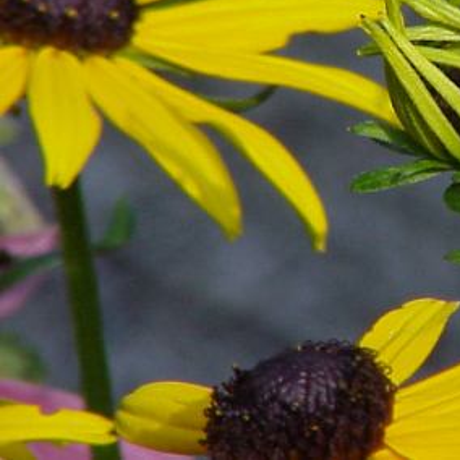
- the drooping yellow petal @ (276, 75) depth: 0.308 meters.
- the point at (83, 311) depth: 0.287 meters.
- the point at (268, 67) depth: 0.312 meters.
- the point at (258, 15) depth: 0.324 meters.
